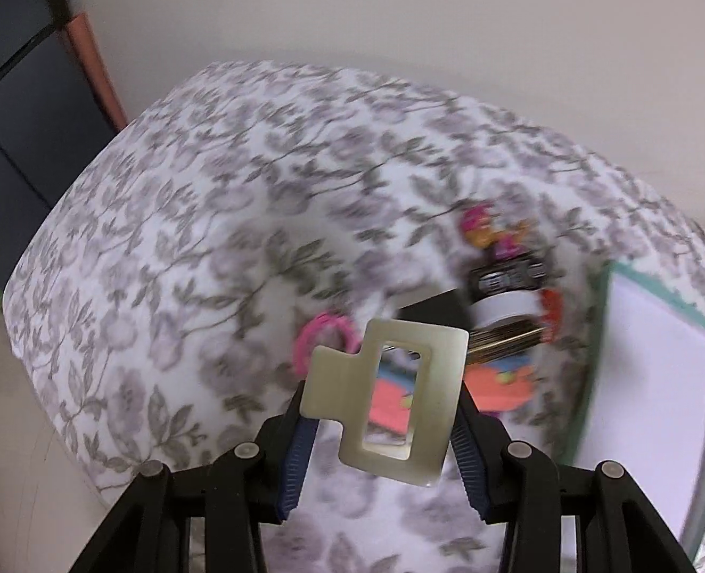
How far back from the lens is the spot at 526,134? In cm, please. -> 38.0
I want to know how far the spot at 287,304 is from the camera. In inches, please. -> 11.4
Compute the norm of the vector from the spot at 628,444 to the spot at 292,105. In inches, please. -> 23.7
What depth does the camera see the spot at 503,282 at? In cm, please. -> 24.6
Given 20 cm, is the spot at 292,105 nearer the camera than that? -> no
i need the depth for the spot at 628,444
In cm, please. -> 19.2
